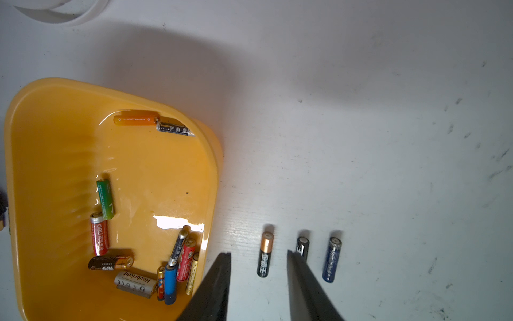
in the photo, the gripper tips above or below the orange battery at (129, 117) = Below.
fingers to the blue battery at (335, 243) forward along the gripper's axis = 0.076m.
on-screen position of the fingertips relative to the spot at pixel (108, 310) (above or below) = Above.
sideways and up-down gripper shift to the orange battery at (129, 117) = Left: 0.130m and up: 0.042m.
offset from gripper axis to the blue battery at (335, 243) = Right: 0.086m and down: 0.077m.
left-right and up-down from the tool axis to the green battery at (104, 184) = Left: 0.169m and down: 0.024m.
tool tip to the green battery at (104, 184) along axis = 0.102m.
